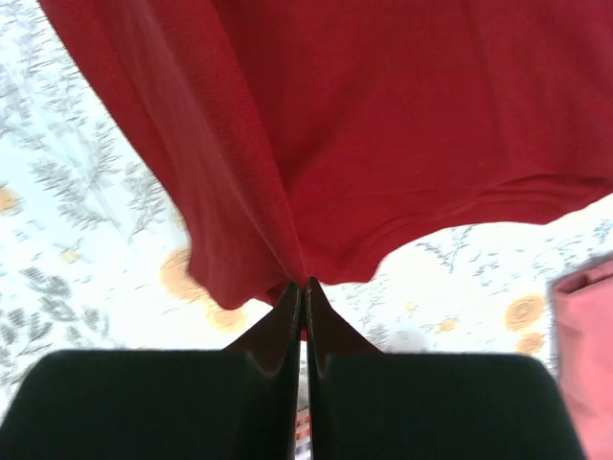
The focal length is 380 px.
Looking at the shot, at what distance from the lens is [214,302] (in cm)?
26.5

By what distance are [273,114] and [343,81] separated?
0.04 metres

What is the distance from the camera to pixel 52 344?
262 millimetres

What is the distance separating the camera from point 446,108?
22.3cm

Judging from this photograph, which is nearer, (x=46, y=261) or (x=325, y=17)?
(x=325, y=17)

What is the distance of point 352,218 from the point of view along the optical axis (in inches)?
9.62

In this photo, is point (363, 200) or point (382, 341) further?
point (382, 341)

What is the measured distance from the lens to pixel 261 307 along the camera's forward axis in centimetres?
27.3

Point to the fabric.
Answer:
(383,125)

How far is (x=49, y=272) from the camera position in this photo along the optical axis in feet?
0.78

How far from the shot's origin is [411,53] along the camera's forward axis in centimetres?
20.5

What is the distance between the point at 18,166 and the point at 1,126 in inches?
0.84

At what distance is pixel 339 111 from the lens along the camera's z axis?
214 mm

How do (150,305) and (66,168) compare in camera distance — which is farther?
(150,305)

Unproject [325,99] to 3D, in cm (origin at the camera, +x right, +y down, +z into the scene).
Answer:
(1.0, -7.6, 21.1)

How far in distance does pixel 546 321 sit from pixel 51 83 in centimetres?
39.3

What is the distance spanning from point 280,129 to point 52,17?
0.12m

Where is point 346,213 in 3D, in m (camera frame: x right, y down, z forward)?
(0.025, -0.014, 0.242)
